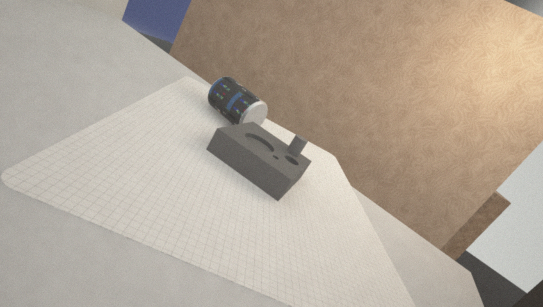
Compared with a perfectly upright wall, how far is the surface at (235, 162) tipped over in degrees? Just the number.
0
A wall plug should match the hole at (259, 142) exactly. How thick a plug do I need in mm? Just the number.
53
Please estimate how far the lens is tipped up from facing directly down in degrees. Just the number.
72
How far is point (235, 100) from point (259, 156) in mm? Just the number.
190
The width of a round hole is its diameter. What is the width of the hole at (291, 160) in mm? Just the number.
27
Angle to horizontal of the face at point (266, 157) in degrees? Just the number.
1
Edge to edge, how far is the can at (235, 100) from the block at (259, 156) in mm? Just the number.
16
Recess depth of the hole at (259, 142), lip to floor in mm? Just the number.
7
